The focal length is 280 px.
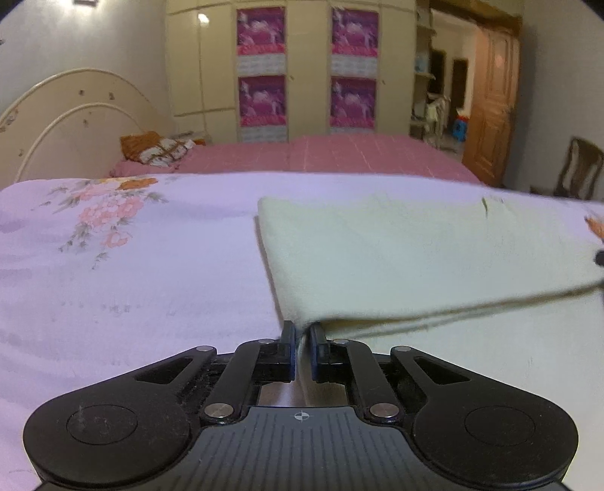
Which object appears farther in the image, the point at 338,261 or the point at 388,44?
the point at 388,44

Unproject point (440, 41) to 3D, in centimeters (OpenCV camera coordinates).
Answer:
(268.4, -430.8, 368.3)

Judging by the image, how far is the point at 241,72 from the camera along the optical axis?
1.867m

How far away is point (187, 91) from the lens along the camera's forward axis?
1905 mm

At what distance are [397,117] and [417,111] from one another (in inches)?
22.00

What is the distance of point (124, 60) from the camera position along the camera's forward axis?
1146mm

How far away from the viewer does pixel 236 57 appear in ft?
5.840

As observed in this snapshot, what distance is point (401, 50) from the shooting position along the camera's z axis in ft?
5.827

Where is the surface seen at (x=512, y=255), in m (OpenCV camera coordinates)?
(0.194, -0.008, 0.207)

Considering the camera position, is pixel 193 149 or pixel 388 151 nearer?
pixel 388 151

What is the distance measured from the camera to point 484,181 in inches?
103.68

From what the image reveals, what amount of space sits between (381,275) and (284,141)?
2.354 m

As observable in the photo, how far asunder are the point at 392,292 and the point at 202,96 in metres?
2.446

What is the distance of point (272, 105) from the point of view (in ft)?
6.781

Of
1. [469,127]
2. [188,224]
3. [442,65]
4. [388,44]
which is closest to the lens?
[188,224]

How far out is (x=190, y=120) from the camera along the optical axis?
2.064 m

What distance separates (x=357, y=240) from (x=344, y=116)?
7.661 ft

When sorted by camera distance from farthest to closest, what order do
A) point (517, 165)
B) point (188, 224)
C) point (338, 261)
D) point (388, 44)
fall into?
point (517, 165) > point (388, 44) > point (188, 224) > point (338, 261)

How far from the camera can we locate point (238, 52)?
175.8 cm

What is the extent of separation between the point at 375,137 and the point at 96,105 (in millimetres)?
1741

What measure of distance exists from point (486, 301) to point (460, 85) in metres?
6.182

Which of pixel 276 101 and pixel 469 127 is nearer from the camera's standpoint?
pixel 276 101

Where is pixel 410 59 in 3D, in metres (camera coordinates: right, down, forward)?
(0.937, -1.763, 1.826)
